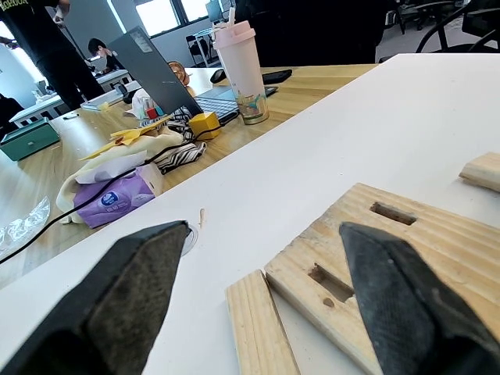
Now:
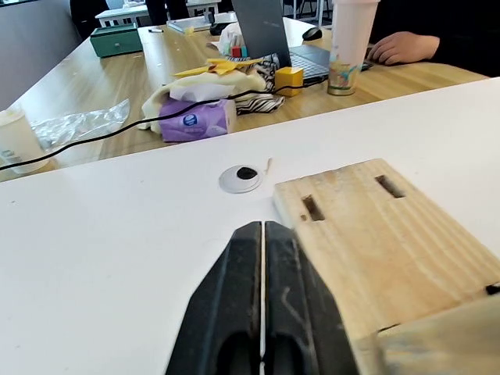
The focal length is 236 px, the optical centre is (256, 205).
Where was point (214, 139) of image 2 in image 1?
[141, 208]
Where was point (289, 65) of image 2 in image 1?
[200, 111]
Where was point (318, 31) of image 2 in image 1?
[222, 72]
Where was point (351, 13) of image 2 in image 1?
[235, 52]
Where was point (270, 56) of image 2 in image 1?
[180, 110]
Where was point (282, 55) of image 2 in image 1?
[190, 105]
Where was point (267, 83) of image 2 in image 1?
[185, 134]
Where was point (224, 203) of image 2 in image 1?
hidden
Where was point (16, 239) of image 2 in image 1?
out of view
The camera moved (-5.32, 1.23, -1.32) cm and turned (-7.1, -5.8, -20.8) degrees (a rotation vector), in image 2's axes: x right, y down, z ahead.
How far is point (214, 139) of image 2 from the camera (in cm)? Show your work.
Match in image 1: (141, 208)
Lens distortion: small
With the camera's turn undone = (141, 208) rotated by (7.1, 5.8, 20.8) degrees = (179, 144)
Parallax in x = 179 - 214 = -35 px
Pixels from centre = 179 - 256 = -77 px
Depth = (focal length * move right - pixels from centre * move ahead) / parallax = (236 * (-5.32) - (-77) * (-1.32)) / (-35) = (-1255.52 - 101.64) / (-35) = -1357.16 / (-35) = 38.8 cm
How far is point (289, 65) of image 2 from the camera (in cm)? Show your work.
Match in image 1: (200, 111)
Lens distortion: small
With the camera's turn undone = (200, 111) rotated by (7.1, 5.8, 20.8) degrees = (266, 67)
Parallax in x = 266 - 289 = -23 px
Pixels from centre = 266 - 256 = 10 px
Depth = (focal length * move right - pixels from centre * move ahead) / parallax = (236 * (-5.32) - 10 * (-1.32)) / (-23) = (-1255.52 - (-13.2)) / (-23) = -1242.32 / (-23) = 54.0 cm
